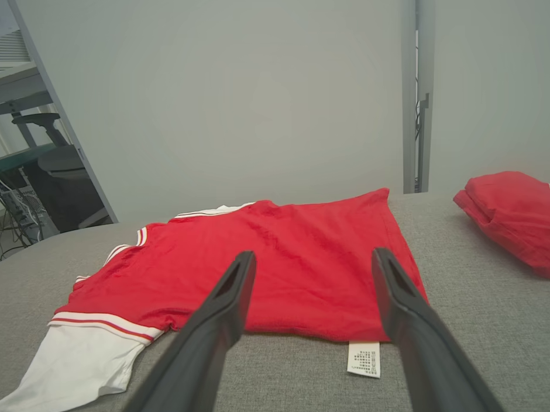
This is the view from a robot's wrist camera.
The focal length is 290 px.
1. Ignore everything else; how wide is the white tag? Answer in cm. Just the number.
2.5
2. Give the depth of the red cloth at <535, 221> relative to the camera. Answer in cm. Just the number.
27.7
